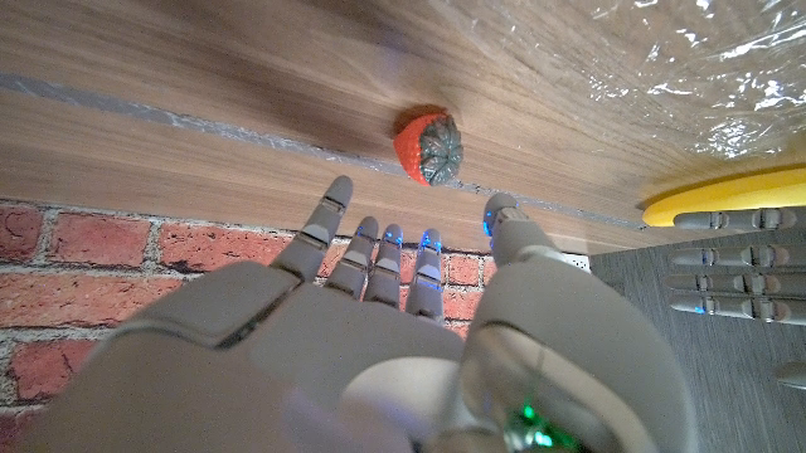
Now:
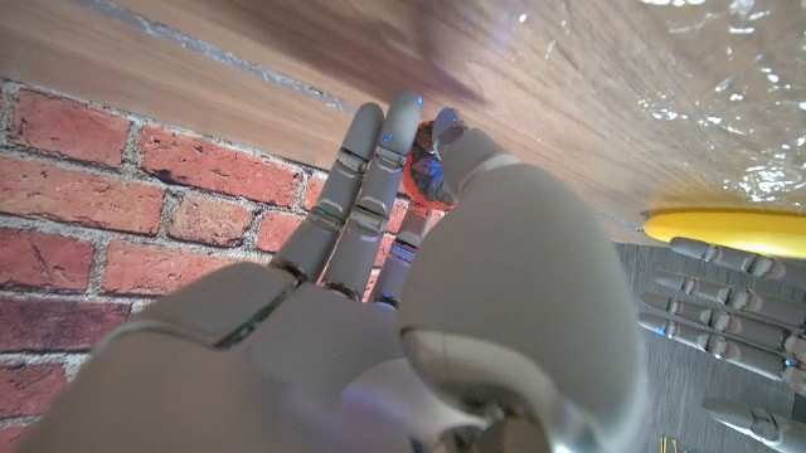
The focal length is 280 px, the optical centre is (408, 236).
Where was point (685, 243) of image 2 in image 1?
[688, 217]
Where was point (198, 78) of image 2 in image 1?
[214, 161]
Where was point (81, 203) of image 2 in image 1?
[107, 305]
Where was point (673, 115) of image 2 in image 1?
[624, 91]
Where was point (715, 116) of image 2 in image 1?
[660, 83]
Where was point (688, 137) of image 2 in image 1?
[646, 111]
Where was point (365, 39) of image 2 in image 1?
[355, 86]
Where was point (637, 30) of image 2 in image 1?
[569, 23]
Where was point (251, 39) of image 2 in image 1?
[260, 111]
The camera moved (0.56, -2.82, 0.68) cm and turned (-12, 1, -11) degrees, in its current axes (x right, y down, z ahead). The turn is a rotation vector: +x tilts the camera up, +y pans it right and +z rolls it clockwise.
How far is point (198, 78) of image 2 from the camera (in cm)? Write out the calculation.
In image 1: (214, 161)
Lens distortion: small, but non-square pixels can throw off triangulation
Estimated depth ≈ 20.5 cm
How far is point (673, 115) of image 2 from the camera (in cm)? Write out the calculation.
In image 1: (624, 91)
Lens distortion: small, but non-square pixels can throw off triangulation
Estimated depth ≈ 14.0 cm
